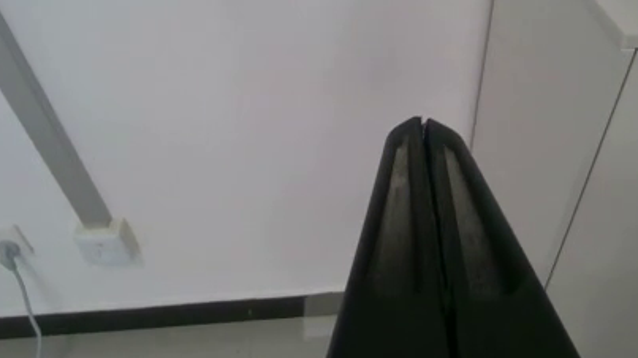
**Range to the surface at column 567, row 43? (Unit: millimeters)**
378

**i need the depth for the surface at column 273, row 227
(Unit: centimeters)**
84.7

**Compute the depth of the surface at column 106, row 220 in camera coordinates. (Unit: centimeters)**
82.1

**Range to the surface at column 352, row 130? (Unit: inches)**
27.5

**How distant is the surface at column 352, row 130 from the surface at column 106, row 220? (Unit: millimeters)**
402

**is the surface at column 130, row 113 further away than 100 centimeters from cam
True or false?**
False.

